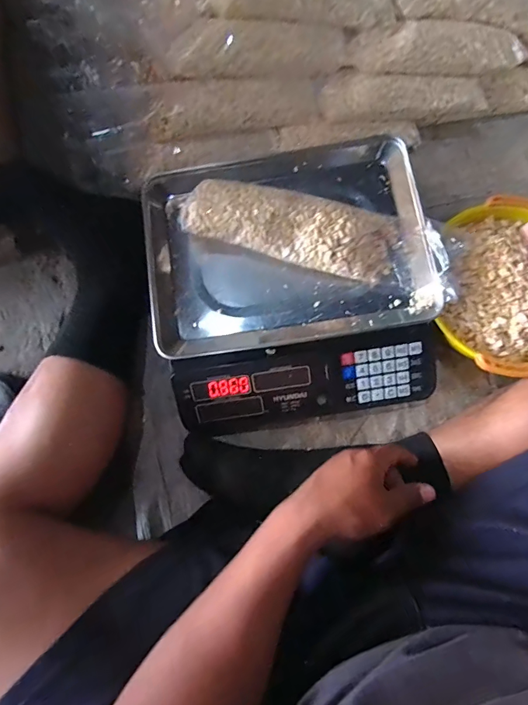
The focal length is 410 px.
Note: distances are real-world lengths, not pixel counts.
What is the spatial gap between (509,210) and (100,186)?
21.44 inches

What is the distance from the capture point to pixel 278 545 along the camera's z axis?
0.355 metres

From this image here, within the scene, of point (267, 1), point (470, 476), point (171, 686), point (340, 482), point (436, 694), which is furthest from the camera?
point (267, 1)

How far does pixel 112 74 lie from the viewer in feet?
1.770

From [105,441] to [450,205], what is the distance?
591 mm

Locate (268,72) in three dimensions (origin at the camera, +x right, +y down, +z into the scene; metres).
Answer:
(0.007, -0.366, 0.532)

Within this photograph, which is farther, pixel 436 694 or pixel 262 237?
pixel 262 237

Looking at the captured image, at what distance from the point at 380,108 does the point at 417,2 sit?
0.121 m

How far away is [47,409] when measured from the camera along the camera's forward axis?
1.433 ft

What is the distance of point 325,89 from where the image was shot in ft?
1.838

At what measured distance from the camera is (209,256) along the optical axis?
508 mm

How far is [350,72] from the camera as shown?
21.84 inches

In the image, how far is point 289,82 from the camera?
0.543m

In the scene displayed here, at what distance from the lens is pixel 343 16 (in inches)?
20.16

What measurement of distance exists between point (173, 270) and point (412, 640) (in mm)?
430

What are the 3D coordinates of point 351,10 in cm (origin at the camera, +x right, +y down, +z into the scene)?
(11.0, -42.8, 50.9)

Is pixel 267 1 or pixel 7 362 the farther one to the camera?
pixel 7 362

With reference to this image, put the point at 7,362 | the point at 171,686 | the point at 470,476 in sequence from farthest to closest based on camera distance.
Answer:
the point at 7,362
the point at 470,476
the point at 171,686

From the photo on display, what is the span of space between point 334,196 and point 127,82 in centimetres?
32.1

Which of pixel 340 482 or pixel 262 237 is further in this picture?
pixel 262 237

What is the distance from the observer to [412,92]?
1.835 ft

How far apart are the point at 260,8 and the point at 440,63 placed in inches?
9.77

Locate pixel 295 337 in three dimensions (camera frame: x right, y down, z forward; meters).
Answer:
(0.037, -0.018, 0.481)
